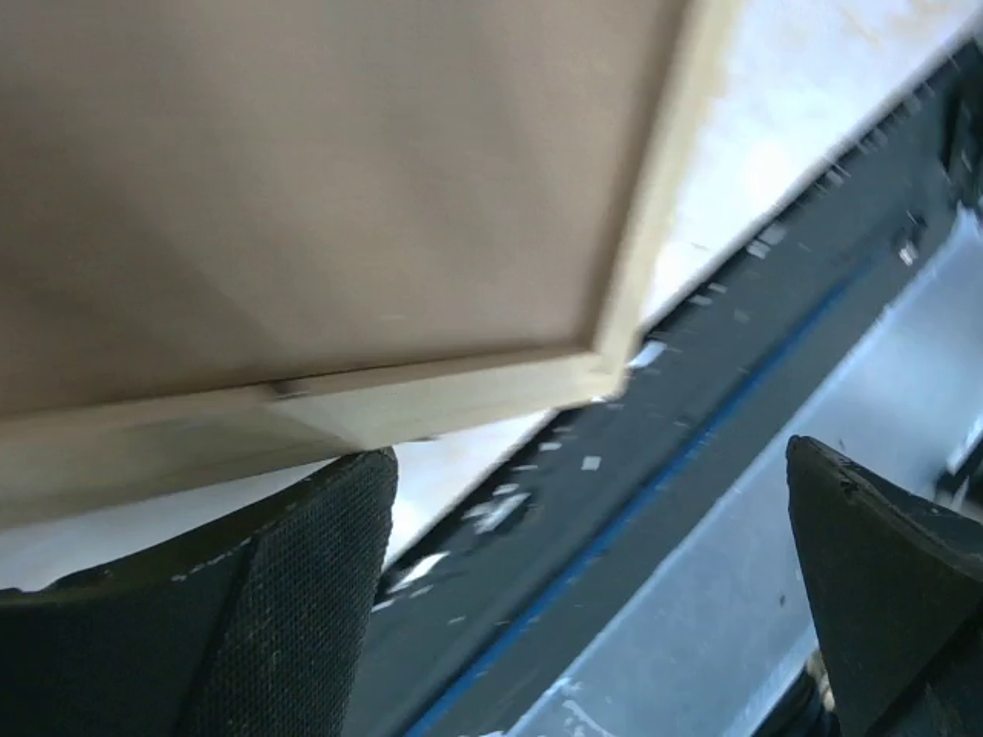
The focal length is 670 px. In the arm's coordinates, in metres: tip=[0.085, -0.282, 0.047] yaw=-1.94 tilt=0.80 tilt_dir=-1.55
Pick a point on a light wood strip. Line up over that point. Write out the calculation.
Light wood strip: pixel (438, 403)
Spot straight below the gripper: (497, 389)
Gap right in the picture ≈ -0.017 m
Gap up in the picture ≈ 0.004 m
Picture right, in the arm's axes = (cos(yaw), sin(yaw)) = (cos(-1.94), sin(-1.94)) = (-0.361, -0.933)
Picture up, in the arm's axes = (-sin(yaw), cos(yaw)) = (0.933, -0.361)
Move = gap right × picture right + gap up × picture up = -0.017 × (-0.361, -0.933) + 0.004 × (0.933, -0.361) = (0.010, 0.014) m
New position = tip + move = (0.085, -0.282) + (0.010, 0.014) = (0.095, -0.268) m
Distance to move = √(0.010² + 0.014²) = 0.017 m
Lined up before the move (within 0.02 m)? 0.017 < 0.02, so yes
